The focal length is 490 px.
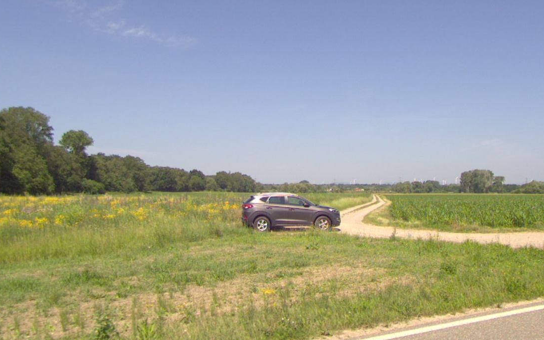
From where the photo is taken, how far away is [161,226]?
17.8m

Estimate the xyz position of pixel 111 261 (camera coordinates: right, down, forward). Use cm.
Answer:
(-417, 226, 1264)

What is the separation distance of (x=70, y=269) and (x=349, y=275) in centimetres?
612

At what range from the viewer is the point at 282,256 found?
13.0 m

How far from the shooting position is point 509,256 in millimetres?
12190

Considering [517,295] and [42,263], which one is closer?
[517,295]

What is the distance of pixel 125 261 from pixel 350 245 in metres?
6.48

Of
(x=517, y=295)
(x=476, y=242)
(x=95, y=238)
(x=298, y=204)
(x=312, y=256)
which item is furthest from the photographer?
(x=298, y=204)

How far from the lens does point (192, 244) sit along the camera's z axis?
52.5 ft

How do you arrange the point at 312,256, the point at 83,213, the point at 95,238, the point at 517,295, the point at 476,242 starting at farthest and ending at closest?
the point at 83,213
the point at 95,238
the point at 476,242
the point at 312,256
the point at 517,295

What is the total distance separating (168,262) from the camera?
12481 millimetres

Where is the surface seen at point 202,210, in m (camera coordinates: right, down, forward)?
(-3.41, 1.88, 23.90)

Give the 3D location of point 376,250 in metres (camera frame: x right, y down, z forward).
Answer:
(2.94, 2.18, 13.82)

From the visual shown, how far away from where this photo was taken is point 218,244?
15.7 m

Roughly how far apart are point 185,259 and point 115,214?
8.65 meters

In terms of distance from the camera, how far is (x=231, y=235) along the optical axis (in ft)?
58.4

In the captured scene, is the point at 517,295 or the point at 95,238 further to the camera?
the point at 95,238

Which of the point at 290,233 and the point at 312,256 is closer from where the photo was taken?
the point at 312,256

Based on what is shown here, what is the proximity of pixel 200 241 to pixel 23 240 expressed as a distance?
545 centimetres

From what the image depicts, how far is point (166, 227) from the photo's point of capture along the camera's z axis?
57.3 ft

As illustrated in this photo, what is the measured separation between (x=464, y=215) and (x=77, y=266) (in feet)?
72.9

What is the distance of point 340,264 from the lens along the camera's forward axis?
471 inches

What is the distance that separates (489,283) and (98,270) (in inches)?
329
